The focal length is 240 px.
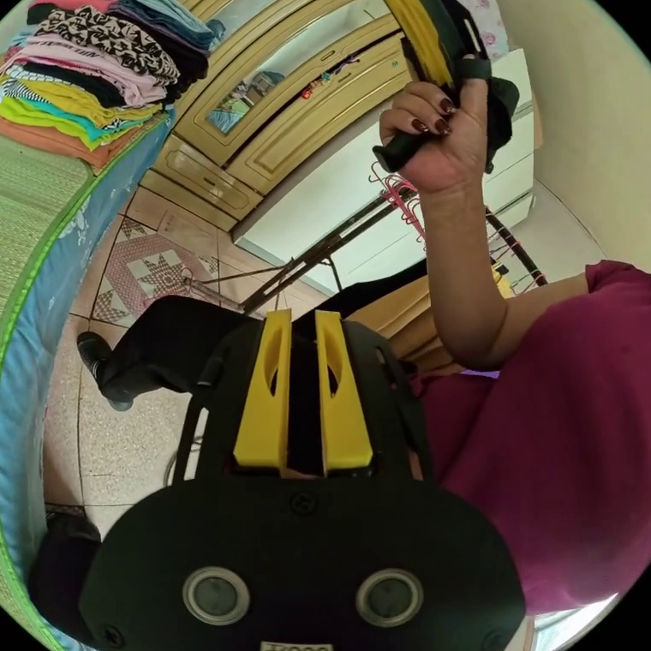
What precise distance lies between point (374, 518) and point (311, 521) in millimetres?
15

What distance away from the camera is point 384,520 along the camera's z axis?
45 mm

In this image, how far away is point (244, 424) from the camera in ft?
0.224

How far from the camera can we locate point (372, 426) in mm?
71

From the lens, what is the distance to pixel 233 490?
4.8cm

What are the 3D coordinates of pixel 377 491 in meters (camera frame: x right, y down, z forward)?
(0.013, 0.041, 0.050)

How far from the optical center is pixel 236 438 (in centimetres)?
6.4

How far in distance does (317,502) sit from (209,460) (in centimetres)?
3.3

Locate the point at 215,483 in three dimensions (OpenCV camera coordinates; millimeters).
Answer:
(-27, 40, 48)

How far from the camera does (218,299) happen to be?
1.116 m

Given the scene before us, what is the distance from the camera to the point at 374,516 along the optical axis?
0.045 metres

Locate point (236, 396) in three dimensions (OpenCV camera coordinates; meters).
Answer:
(-0.030, 0.024, 0.076)

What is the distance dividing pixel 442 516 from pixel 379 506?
1.7 centimetres

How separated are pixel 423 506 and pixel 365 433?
28mm

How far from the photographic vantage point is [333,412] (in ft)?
0.248

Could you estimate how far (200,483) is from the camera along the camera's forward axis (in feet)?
0.156
